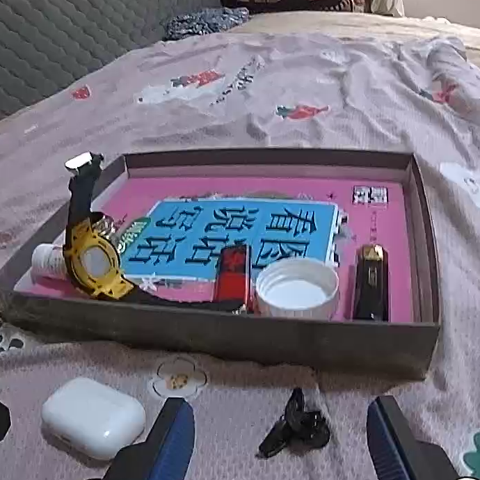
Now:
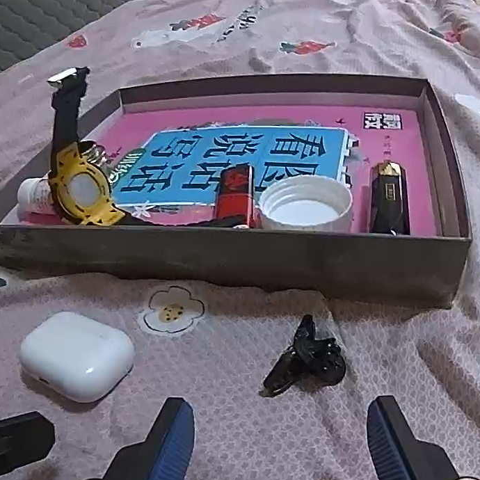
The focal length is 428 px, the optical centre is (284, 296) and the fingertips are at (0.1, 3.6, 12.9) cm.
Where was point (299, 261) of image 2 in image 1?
[291, 340]
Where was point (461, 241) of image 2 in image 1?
[432, 326]
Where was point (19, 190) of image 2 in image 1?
[33, 255]
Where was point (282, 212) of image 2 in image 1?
[276, 293]
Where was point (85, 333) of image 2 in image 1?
[101, 399]
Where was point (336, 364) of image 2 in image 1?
[322, 432]
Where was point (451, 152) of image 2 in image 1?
[431, 234]
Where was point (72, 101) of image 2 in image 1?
[86, 183]
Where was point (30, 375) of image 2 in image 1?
[52, 433]
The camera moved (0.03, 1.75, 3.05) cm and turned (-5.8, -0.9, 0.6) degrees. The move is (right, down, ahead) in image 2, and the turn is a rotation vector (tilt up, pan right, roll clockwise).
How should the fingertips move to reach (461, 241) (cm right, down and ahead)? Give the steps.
In image 1: (432, 326)
Lens distortion: too large to triangulate
Depth by eye ≈ 17.4 cm
Right of the camera ≈ 7.7 cm
Down from the camera ≈ -2.4 cm
From the fingertips = (right, down, depth) - fingertips = (7.7, -2.4, 17.4) - (0.1, 3.6, 12.9) = (7.6, -6.0, 4.5) cm
Would the fingertips close on that exact spot? no
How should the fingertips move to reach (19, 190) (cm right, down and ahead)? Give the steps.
In image 1: (33, 255)
Lens distortion: too large to triangulate
Depth by eye ≈ 26.9 cm
Right of the camera ≈ -19.8 cm
Down from the camera ≈ -7.9 cm
From the fingertips = (right, down, depth) - fingertips = (-19.8, -7.9, 26.9) - (0.1, 3.6, 12.9) = (-19.9, -11.5, 14.0) cm
Would the fingertips close on that exact spot? no
